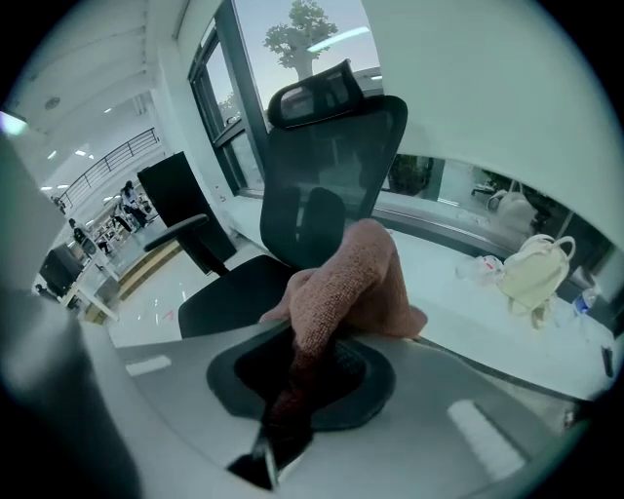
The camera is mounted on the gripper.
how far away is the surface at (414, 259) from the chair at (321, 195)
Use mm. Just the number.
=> 441
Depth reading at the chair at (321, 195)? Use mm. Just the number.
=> 416
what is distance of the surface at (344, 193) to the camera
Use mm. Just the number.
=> 367
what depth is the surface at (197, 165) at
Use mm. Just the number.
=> 1286
